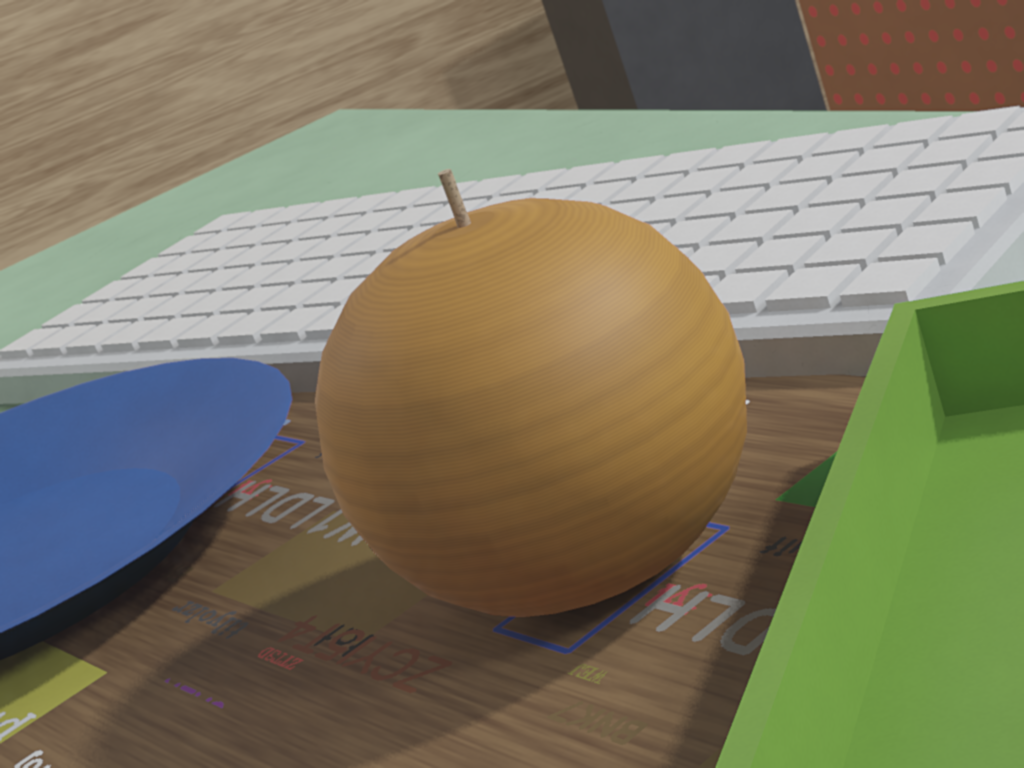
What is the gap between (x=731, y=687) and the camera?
28.4cm

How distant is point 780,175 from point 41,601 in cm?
22.1

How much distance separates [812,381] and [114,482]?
0.19 m

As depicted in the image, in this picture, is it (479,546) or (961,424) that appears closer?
(479,546)

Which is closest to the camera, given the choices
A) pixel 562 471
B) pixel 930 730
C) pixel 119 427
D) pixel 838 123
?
pixel 930 730

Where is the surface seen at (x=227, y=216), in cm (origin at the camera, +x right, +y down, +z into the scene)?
(-10.7, -6.3, 66.3)

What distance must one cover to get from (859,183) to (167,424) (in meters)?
0.19

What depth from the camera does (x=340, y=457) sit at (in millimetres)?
304

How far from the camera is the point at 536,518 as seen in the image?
28.8 centimetres

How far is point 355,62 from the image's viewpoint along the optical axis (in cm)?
313.8

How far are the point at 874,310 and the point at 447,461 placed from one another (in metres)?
0.13

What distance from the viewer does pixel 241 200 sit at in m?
0.77

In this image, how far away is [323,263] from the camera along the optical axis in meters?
0.56

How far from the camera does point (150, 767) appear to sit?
325 mm

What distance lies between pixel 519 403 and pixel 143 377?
23.5cm

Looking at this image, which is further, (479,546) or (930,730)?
(479,546)

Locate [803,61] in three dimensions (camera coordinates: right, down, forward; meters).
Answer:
(0.479, -0.530, 2.904)

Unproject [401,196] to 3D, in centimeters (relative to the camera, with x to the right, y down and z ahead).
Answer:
(-3.7, -6.4, 59.8)

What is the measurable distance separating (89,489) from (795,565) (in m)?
0.26

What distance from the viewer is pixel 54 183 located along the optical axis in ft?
9.88

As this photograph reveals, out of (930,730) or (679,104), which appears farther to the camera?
(679,104)

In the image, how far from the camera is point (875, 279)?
0.38 meters

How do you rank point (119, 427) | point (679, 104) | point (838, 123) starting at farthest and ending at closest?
point (679, 104) > point (838, 123) > point (119, 427)
